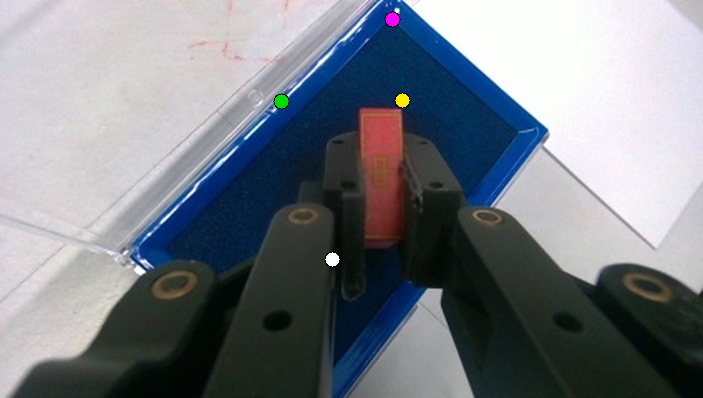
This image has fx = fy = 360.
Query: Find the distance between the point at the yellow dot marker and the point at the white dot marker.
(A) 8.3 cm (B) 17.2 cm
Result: A
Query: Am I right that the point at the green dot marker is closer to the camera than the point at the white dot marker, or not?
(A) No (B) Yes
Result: A
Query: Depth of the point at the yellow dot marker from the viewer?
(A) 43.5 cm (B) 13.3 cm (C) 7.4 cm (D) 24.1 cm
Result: B
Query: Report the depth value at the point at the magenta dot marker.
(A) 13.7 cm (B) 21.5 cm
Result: A
